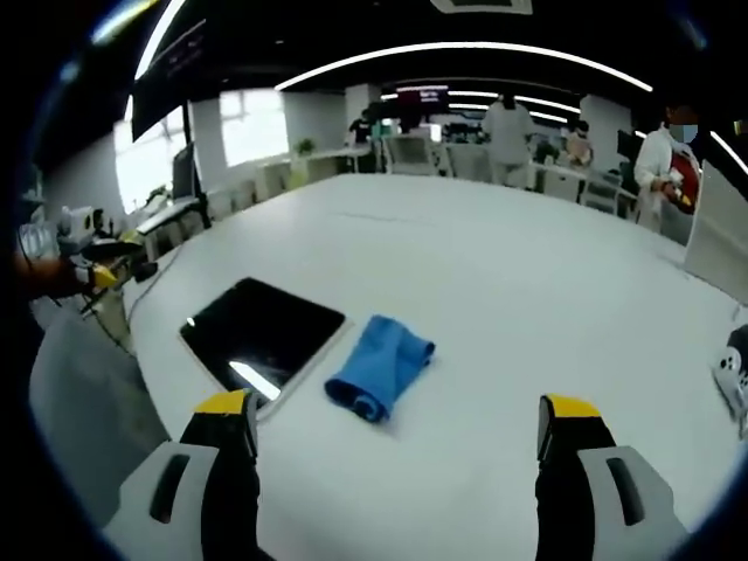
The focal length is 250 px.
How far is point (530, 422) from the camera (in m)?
0.16
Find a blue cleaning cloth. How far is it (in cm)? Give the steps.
Position in the image: (388, 359)
Opposite edges: (353, 351), (406, 388)
Apparent size = √((406 − 353)² + (388 − 351)²) = 65 px
Actual size ≈ 5.8 cm
Distance from the camera = focal length × actual size ÷ apparent size = 250 × 5.8 ÷ 65 = 22.3 cm
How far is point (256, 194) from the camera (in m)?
4.32
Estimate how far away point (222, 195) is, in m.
3.71
